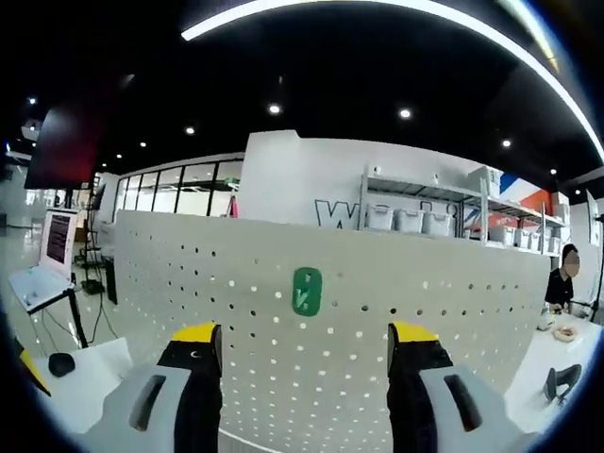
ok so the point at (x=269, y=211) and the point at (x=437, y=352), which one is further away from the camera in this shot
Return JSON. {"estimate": "point at (x=269, y=211)"}
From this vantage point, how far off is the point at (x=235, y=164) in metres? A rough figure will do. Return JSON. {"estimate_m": 3.5}
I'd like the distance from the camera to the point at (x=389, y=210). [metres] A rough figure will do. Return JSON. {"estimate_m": 1.9}
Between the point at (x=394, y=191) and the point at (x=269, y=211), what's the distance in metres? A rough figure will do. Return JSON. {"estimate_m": 1.6}
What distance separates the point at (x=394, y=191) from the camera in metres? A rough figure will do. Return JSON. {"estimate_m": 2.2}
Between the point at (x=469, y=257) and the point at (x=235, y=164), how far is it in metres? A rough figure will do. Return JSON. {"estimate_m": 3.9}
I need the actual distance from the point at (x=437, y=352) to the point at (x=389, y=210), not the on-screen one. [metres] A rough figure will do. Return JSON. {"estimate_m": 2.0}
